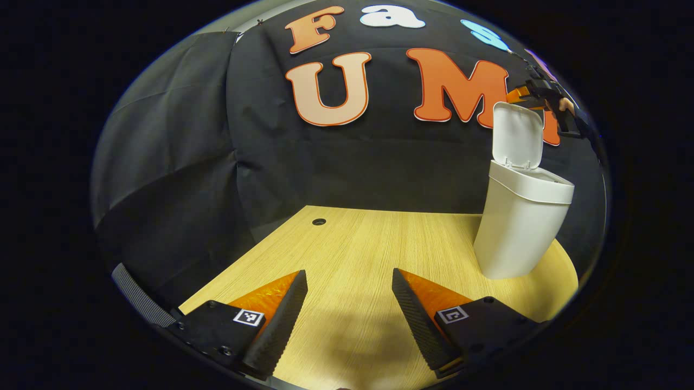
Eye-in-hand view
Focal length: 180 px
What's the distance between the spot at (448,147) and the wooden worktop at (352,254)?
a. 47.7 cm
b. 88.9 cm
a

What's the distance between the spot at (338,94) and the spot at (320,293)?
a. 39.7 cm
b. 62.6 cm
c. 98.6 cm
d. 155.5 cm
b

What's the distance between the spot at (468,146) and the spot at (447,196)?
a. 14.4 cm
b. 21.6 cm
b

